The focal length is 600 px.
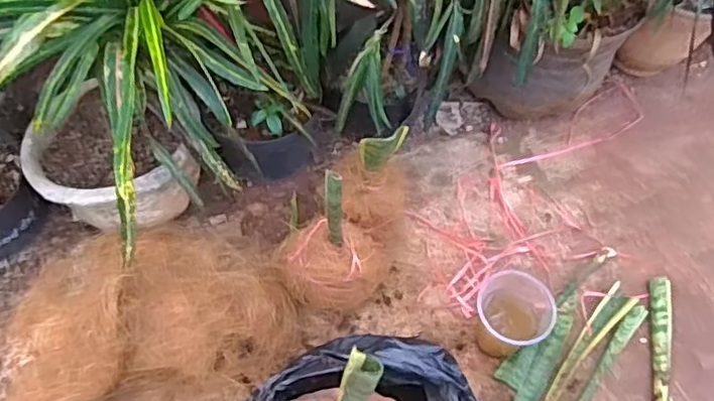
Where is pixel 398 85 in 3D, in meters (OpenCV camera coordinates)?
(0.062, -0.171, 0.895)

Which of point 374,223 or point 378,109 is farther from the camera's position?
point 374,223

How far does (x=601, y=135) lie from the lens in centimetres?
100.9

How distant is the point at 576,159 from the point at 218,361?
638 mm

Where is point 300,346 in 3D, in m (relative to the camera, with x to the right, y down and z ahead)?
(-0.074, 0.190, 0.788)

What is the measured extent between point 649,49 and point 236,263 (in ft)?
2.310

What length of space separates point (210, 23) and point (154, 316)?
0.347m

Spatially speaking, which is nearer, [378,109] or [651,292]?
[378,109]

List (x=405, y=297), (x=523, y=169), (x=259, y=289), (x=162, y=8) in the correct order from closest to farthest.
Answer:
(x=162, y=8), (x=259, y=289), (x=405, y=297), (x=523, y=169)

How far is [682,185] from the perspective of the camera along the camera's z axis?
95.3 centimetres

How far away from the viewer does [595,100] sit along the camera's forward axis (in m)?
1.029

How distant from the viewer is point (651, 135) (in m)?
1.012

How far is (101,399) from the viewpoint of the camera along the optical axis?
0.697 meters

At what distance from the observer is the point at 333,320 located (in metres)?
0.808

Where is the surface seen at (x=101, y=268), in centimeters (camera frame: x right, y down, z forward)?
(-30.6, 8.1, 72.1)

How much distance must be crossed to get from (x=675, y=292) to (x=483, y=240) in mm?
278

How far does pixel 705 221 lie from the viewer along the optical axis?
921 mm

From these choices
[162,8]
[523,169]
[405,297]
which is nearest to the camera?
[162,8]

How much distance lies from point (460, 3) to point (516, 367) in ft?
1.508

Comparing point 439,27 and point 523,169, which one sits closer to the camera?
point 439,27

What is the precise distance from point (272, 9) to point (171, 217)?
1.001ft

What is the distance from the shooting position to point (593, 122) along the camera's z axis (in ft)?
3.337

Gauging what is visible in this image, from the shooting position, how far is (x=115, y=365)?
683 mm
